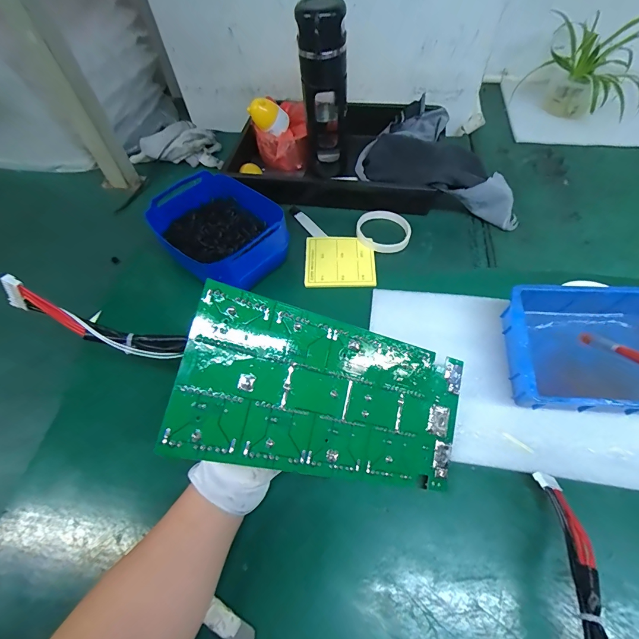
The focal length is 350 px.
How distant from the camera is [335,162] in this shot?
627 millimetres

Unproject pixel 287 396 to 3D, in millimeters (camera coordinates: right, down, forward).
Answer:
(-28, 67, 300)

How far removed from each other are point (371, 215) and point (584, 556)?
0.488 m

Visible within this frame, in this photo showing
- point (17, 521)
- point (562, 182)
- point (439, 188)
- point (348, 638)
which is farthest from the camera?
point (562, 182)

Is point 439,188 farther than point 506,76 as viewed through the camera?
No

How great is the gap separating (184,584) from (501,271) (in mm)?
529

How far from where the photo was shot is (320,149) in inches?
24.05

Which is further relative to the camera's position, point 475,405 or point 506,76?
point 506,76

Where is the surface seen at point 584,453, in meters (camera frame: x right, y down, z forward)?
(0.280, 0.141, 0.365)

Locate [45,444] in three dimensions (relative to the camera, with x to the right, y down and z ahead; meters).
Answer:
(-0.327, 0.149, 0.413)

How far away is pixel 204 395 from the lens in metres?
0.271

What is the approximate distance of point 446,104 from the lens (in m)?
0.685

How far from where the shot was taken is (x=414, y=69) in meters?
0.649

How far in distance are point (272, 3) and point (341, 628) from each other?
898 mm

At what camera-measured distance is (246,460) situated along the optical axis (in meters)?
0.280

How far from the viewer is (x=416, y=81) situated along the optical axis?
66.4 centimetres

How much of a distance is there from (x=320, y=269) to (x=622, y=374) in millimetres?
395

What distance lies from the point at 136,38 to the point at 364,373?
0.868 m

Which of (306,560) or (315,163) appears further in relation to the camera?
(315,163)

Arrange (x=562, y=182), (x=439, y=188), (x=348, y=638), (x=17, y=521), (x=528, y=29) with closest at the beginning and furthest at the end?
(x=348, y=638) → (x=17, y=521) → (x=439, y=188) → (x=562, y=182) → (x=528, y=29)

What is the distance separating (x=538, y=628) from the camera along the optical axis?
302mm

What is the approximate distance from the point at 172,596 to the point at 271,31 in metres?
0.845

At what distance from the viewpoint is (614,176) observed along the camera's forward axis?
614 millimetres
